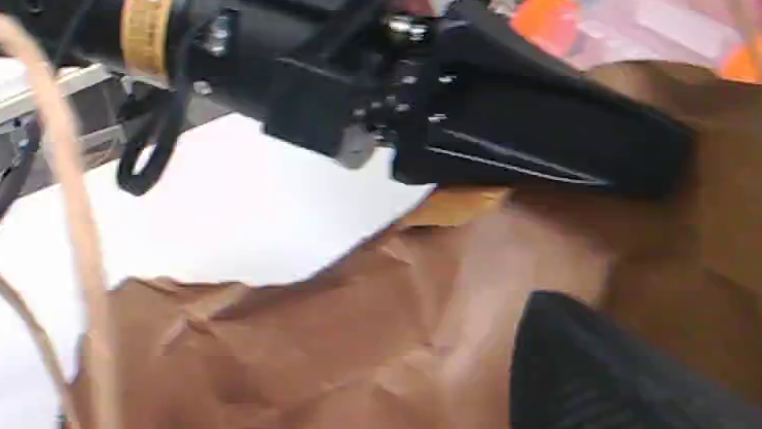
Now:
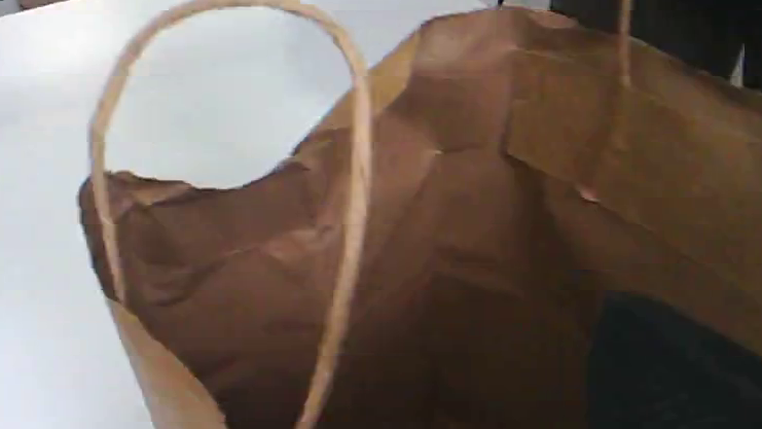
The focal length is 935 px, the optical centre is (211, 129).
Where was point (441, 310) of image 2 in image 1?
hidden
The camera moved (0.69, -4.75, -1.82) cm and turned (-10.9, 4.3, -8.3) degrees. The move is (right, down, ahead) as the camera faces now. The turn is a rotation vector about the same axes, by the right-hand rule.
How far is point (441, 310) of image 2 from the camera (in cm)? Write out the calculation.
In image 1: hidden, so can't triangulate
Estimated depth ≈ 41.8 cm
